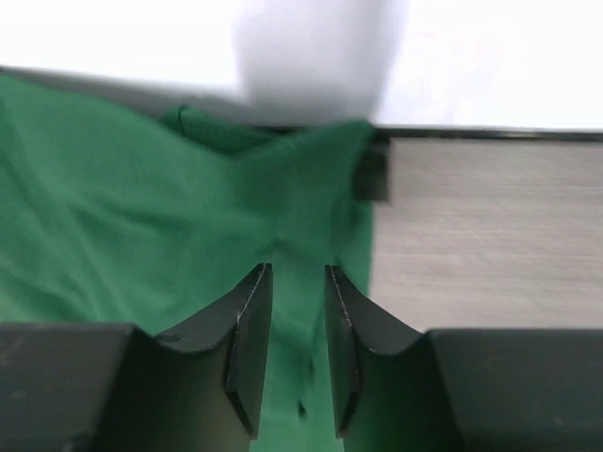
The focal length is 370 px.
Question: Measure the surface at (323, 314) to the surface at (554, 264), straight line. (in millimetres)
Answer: 105

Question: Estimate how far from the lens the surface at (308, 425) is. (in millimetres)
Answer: 214

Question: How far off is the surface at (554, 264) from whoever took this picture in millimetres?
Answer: 160

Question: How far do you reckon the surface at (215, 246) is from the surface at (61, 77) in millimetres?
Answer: 97

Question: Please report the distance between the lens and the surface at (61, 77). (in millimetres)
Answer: 156

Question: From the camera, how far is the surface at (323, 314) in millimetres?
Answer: 177

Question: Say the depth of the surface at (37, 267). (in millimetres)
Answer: 200

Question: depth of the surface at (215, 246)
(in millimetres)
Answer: 165

